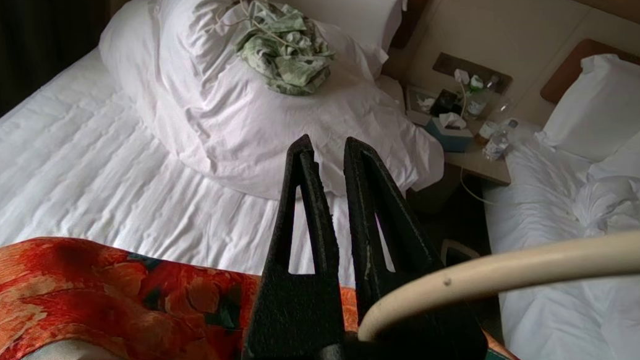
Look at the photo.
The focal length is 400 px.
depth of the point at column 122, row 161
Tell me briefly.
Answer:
The point at column 122, row 161 sits about 1.066 m away.
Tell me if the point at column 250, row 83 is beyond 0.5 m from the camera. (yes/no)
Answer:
yes
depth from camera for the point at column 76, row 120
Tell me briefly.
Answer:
Estimated at 1.111 m.
